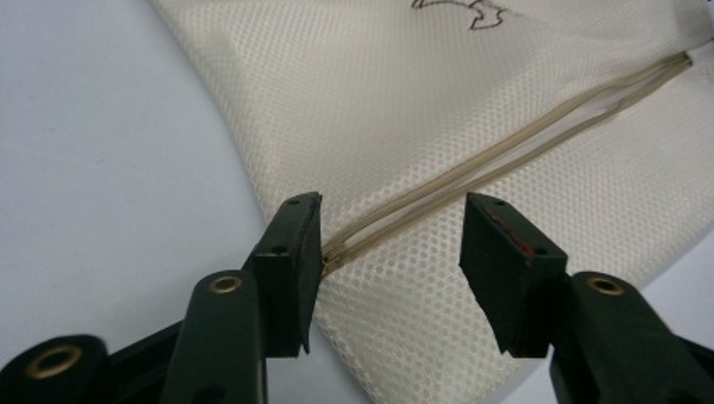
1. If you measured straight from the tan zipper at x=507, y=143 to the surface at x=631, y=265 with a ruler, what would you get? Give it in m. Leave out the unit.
0.092
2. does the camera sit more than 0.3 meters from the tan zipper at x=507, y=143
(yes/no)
no
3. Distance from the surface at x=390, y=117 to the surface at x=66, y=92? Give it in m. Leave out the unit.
0.173
